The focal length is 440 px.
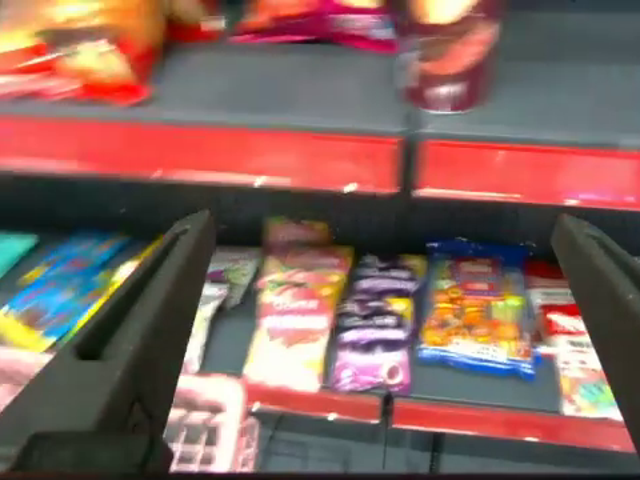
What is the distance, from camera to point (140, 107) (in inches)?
14.22

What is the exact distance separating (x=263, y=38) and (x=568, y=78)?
0.974ft

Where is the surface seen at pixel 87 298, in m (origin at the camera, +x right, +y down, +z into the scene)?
(-0.381, 0.096, 0.745)

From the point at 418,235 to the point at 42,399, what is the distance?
72.6 cm

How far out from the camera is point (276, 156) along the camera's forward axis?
325 mm

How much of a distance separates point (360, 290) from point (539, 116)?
17.88 inches

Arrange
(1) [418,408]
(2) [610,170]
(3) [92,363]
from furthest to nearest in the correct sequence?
1. (1) [418,408]
2. (2) [610,170]
3. (3) [92,363]

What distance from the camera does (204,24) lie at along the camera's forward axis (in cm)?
47.5

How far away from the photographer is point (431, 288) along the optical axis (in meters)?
0.676

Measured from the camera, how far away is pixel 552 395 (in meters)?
0.573

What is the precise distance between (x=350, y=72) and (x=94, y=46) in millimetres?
208

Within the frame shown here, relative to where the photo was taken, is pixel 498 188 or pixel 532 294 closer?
pixel 498 188

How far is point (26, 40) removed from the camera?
0.380 metres

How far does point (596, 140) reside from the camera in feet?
0.903

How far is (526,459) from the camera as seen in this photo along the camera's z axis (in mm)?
876

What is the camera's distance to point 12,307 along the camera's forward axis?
73.7 cm

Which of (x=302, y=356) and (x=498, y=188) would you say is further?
(x=302, y=356)

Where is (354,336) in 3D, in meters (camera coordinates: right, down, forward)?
(0.053, 0.146, 0.650)

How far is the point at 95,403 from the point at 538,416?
62.4 centimetres

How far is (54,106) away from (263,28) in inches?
8.13

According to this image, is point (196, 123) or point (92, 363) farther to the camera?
point (196, 123)

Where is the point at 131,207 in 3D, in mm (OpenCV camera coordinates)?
(-347, -60, 837)

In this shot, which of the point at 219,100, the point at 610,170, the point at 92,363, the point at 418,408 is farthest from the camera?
the point at 418,408
